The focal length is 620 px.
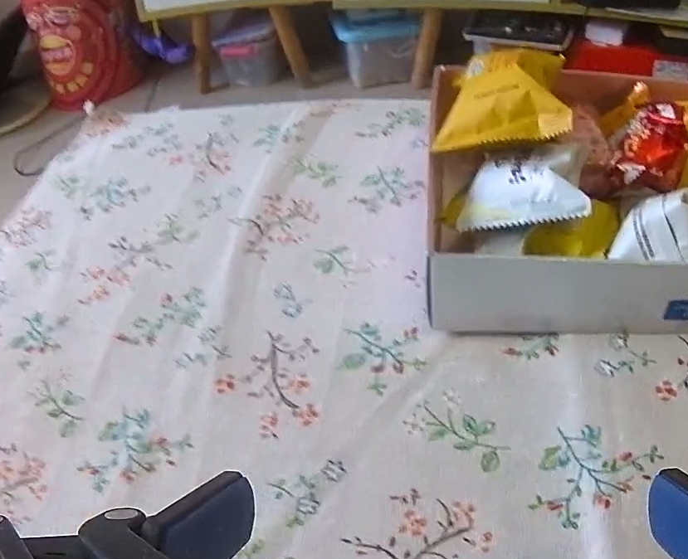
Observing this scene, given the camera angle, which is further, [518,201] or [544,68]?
[544,68]

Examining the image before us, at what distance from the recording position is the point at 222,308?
32.0 cm

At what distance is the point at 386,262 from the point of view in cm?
33.1

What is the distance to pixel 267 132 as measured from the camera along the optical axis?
1.463ft

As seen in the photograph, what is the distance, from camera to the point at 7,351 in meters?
0.322

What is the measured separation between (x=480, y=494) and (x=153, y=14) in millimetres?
1145

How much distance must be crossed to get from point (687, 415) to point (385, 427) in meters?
0.131

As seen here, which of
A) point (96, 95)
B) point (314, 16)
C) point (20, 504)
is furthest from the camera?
point (96, 95)

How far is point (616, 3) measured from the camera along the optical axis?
2.965 ft

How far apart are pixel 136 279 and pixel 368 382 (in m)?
0.159

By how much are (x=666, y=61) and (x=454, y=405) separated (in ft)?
3.210

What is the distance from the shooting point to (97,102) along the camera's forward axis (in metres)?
1.295

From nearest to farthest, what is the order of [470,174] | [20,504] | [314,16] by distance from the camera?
1. [20,504]
2. [470,174]
3. [314,16]

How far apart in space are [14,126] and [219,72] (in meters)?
0.530

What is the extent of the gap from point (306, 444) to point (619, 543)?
13.2 centimetres

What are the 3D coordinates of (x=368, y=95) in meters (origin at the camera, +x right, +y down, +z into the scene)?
(0.040, -0.351, 1.152)

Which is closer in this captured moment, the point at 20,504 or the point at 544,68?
the point at 20,504

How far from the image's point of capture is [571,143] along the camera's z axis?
1.004 feet

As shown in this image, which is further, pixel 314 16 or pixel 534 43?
pixel 314 16

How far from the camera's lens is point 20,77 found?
147.4 centimetres

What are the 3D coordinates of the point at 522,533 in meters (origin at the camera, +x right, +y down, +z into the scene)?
(0.065, 0.095, 0.211)

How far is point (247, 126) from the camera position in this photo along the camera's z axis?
456 mm

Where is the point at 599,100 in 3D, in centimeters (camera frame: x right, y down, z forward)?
(16.8, -12.4, 38.2)
